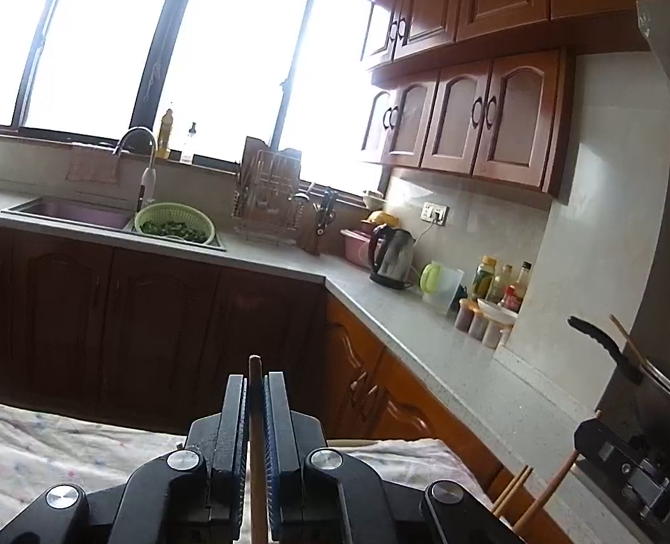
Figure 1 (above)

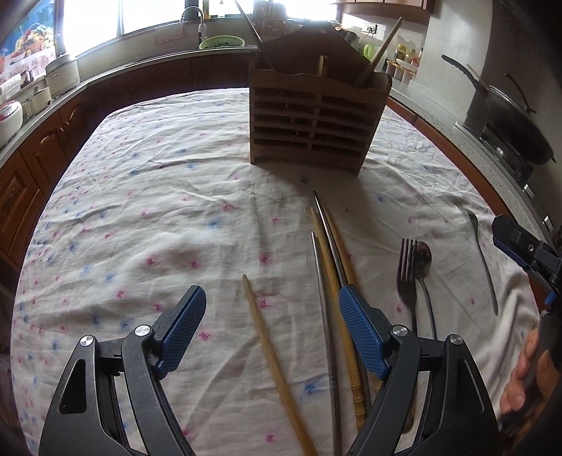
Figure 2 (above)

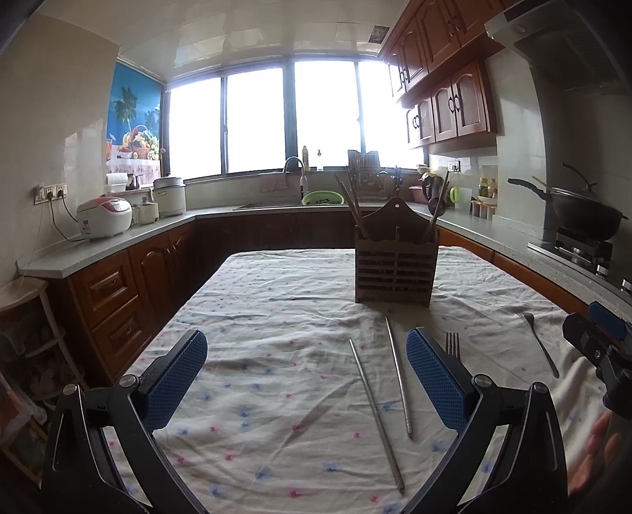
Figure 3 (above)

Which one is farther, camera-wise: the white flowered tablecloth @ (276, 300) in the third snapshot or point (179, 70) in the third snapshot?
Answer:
Point (179, 70) in the third snapshot lies farther out.
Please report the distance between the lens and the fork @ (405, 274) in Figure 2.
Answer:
17 cm or so.
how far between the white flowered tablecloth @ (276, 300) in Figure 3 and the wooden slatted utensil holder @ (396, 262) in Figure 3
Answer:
About 23 cm apart.
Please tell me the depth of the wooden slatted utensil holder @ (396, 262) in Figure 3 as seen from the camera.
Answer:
Approximately 39 cm.
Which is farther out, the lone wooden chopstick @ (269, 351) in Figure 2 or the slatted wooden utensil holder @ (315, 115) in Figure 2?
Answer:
The slatted wooden utensil holder, by depth.
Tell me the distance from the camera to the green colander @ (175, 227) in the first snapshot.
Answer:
140 cm or so.
